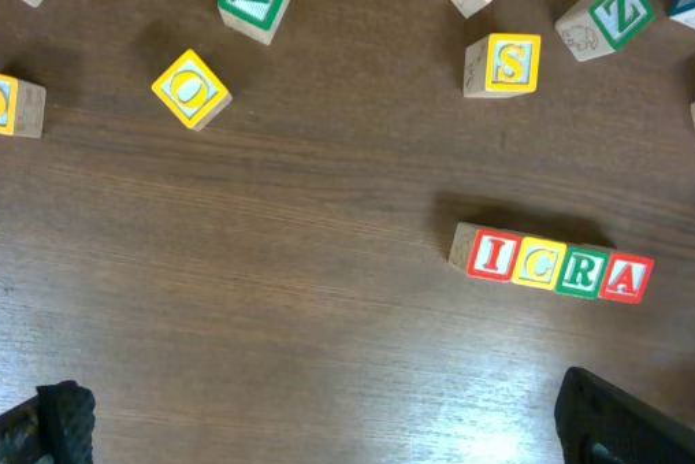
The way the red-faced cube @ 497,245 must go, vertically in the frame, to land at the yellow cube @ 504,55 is up.
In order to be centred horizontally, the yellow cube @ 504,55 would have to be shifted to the left.
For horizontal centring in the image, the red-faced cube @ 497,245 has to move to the left.
